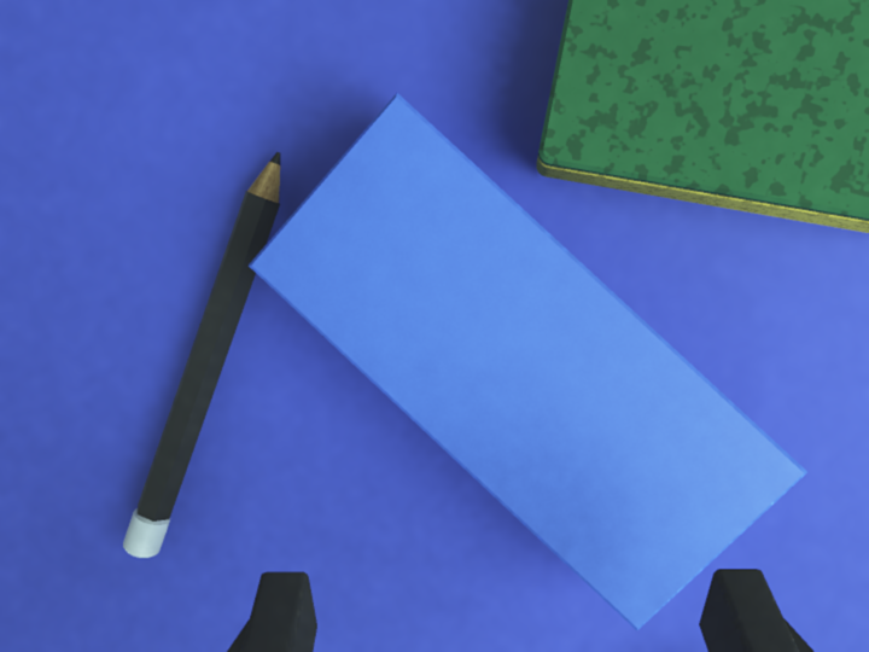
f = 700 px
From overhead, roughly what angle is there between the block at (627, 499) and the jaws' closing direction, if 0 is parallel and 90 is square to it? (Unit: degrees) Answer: 44°
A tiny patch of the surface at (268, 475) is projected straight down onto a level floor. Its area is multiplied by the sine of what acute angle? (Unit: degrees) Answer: 90°
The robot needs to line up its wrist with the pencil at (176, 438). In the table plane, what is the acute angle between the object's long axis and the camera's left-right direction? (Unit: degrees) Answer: 69°
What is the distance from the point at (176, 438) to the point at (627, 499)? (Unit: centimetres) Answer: 12.4 cm
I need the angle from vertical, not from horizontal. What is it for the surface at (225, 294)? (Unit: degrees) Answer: 89°
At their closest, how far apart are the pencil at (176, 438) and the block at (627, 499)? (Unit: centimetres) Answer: 0.7 cm
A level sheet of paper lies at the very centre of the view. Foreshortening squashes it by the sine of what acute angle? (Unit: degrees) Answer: 82°
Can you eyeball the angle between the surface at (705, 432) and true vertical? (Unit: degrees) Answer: 90°
